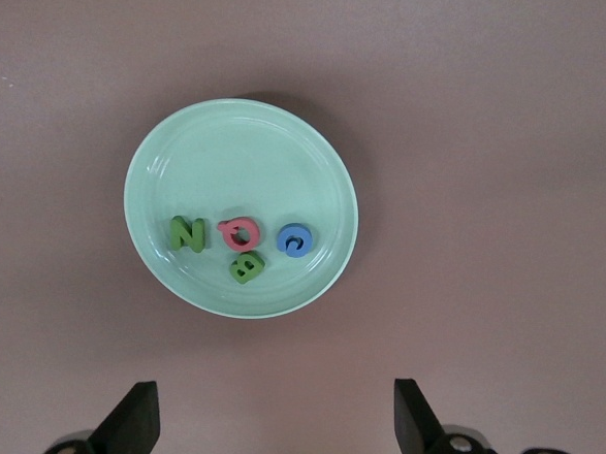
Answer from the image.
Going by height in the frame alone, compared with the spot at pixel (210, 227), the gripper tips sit lower.
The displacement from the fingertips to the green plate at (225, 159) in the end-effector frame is 5.3 cm left, 10.8 cm up and 18.9 cm forward.
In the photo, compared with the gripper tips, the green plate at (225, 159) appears higher.
